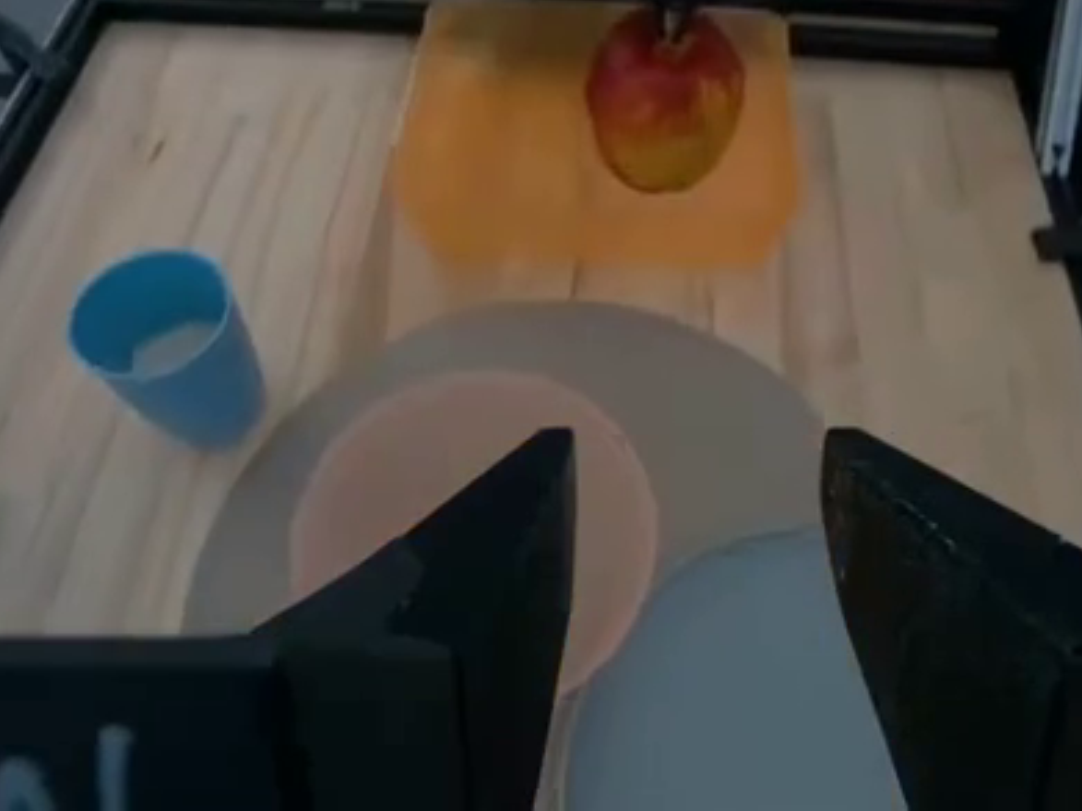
How much is the distance from the light-blue cup at 161,339 to the apple at 665,81?
=> Roughly 30.7 cm
To pick up the light-blue cup, how wide is it across?
=> Roughly 7.3 cm
So how long's the light-blue cup?
=> Roughly 11.2 cm
